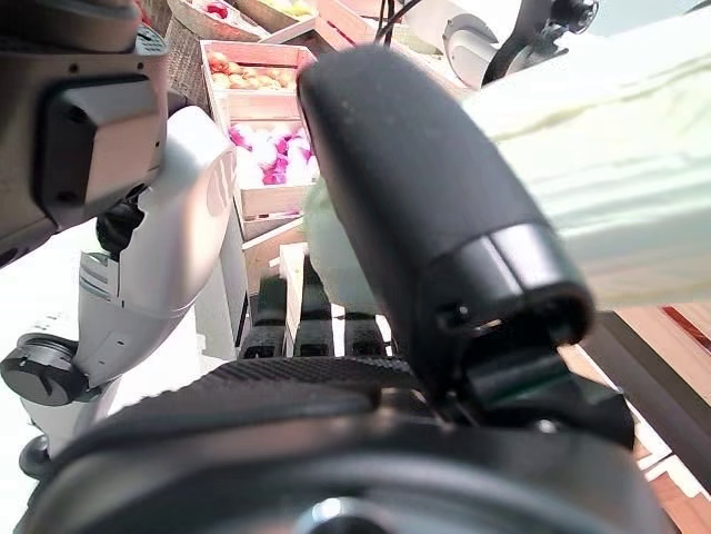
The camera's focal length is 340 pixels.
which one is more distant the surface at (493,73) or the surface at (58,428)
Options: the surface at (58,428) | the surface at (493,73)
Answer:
the surface at (58,428)
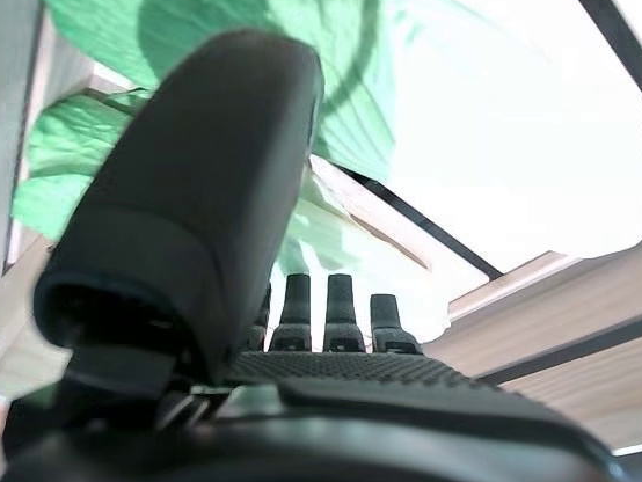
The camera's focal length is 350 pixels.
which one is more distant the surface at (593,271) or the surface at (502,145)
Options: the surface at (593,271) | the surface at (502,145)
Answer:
the surface at (593,271)
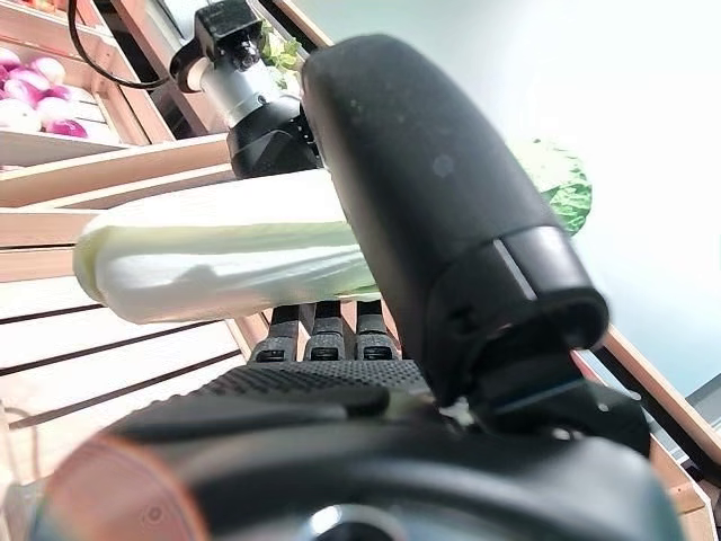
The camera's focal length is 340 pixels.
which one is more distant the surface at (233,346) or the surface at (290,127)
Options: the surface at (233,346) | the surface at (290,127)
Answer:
the surface at (233,346)
